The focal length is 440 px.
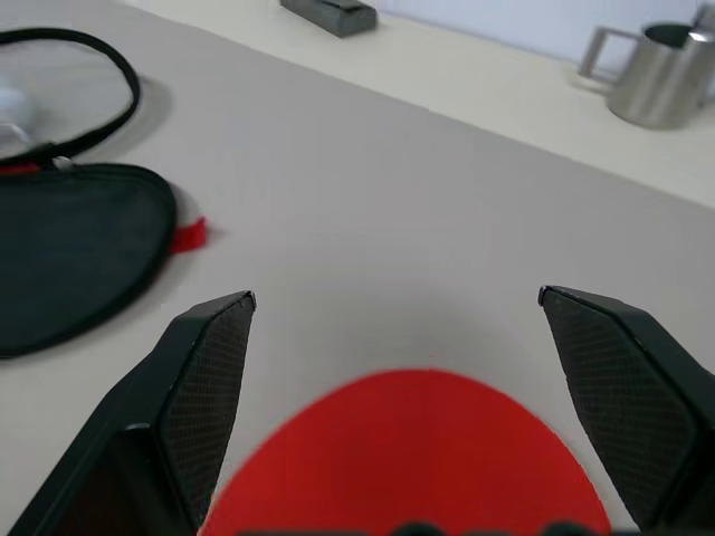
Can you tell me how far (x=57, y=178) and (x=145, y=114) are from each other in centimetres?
11.2

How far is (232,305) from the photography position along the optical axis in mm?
91

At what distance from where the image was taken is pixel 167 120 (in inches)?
15.33

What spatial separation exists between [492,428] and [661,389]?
0.14m

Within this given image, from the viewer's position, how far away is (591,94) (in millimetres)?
486

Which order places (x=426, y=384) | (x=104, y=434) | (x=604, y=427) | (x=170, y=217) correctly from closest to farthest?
(x=104, y=434) → (x=604, y=427) → (x=426, y=384) → (x=170, y=217)

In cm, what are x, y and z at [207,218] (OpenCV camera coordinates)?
(-10.0, -3.5, 30.5)

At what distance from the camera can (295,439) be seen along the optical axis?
0.19 meters

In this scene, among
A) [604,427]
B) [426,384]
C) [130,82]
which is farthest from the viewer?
[130,82]

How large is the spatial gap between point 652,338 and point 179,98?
0.44 metres

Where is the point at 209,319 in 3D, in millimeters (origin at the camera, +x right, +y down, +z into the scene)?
(-25, 9, 78)

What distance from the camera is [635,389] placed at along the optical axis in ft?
0.23

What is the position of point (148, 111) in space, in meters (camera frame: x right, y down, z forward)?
(-0.185, -0.143, 0.397)

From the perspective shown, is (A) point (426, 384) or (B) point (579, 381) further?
(A) point (426, 384)

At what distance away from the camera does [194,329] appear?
2.94 inches

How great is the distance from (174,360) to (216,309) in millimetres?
18

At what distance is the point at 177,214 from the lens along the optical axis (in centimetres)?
29.4

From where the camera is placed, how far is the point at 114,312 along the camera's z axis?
242 millimetres

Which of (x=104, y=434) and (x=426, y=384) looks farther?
(x=426, y=384)

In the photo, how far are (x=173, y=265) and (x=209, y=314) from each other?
210mm

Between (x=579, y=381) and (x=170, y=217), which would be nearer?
(x=579, y=381)

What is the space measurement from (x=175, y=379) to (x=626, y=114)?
53.0 cm

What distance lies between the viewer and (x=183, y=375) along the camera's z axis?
65 millimetres
